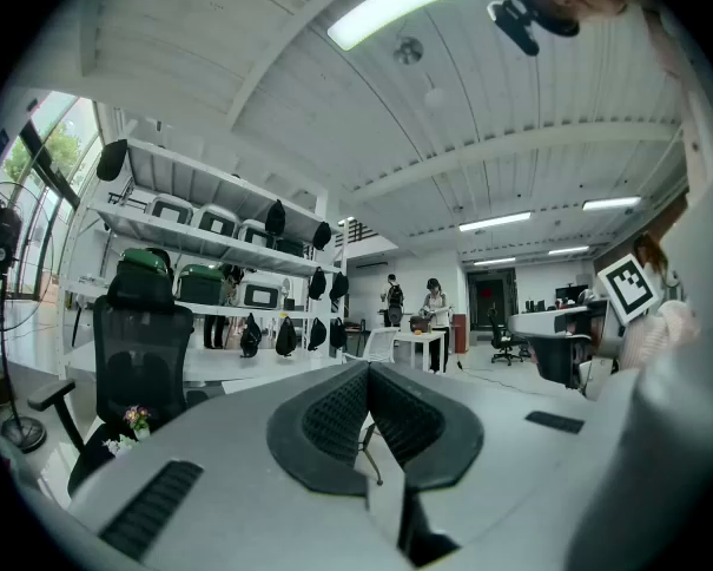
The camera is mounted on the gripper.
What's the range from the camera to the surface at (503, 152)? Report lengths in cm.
132.1 centimeters

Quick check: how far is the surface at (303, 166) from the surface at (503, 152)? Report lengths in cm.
244.4 centimeters

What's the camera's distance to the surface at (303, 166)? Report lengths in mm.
1999 millimeters

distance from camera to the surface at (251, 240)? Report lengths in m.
1.205 meters

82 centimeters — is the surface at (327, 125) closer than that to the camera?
Nope

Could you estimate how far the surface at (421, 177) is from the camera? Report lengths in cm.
201.9 centimeters

